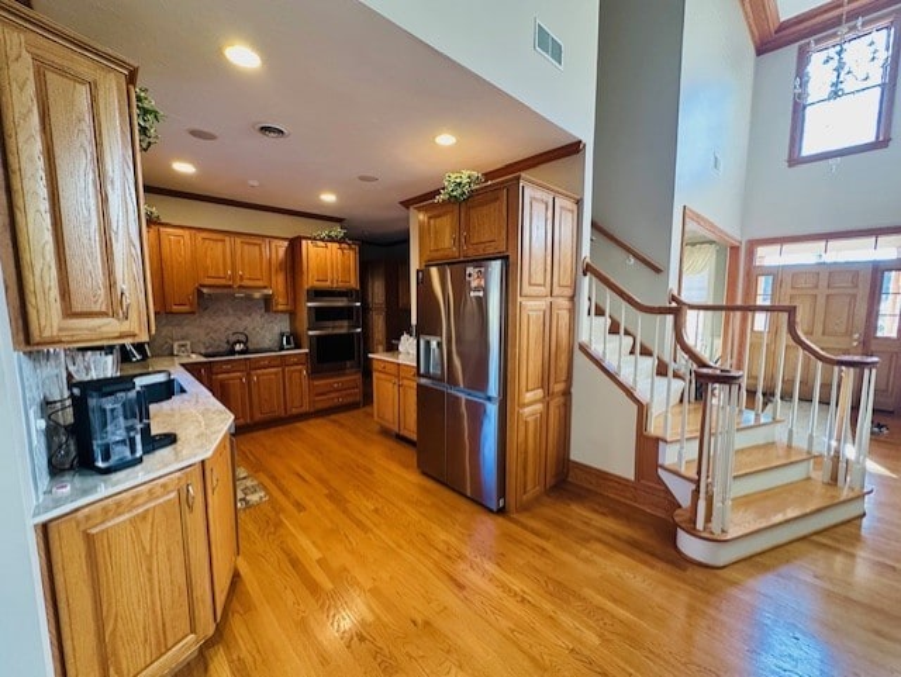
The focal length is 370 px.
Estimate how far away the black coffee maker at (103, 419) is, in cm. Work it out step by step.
Endpoints: (107, 378), (107, 474)
Real size ≈ 36.9 cm
Size in pixels = 474 - 378 = 96 px
Distance = focal length * real size / size in pixels = 370 * 36.9 / 96 = 142.2 cm
